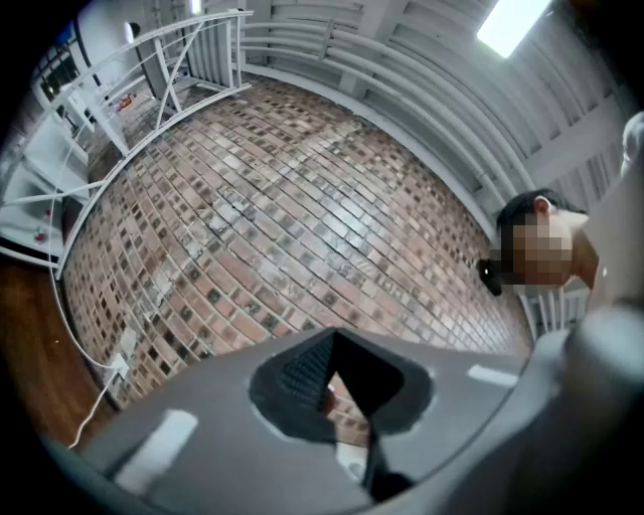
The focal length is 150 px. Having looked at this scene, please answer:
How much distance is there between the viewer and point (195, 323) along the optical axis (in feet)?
1.271

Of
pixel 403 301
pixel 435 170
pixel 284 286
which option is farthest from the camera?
pixel 435 170

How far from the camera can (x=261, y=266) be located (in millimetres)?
487

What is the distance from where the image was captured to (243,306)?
443 mm

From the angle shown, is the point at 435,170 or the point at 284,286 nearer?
the point at 284,286

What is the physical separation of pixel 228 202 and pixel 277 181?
0.691ft

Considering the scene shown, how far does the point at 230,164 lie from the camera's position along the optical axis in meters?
0.550

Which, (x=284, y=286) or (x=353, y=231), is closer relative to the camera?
(x=284, y=286)

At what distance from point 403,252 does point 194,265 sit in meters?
0.817

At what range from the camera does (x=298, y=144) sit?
650mm

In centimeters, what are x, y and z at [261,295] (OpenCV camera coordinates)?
(-20.7, 12.9, 46.5)

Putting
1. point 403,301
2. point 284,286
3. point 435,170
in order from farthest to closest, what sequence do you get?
1. point 435,170
2. point 403,301
3. point 284,286

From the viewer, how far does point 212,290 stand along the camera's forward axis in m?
0.429

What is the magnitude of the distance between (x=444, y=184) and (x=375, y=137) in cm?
58.1

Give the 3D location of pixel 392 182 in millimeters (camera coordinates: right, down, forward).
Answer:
(360, -389, 718)

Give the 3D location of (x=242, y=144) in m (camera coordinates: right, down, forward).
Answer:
(-0.404, -0.545, 0.587)

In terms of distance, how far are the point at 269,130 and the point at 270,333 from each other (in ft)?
3.107

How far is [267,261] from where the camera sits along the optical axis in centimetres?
49.5

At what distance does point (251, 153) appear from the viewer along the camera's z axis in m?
0.584

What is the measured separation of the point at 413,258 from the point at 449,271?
0.888 ft

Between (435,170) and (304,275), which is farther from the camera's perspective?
(435,170)

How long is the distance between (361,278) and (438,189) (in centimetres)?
83.8

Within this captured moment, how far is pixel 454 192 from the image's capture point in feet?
2.839
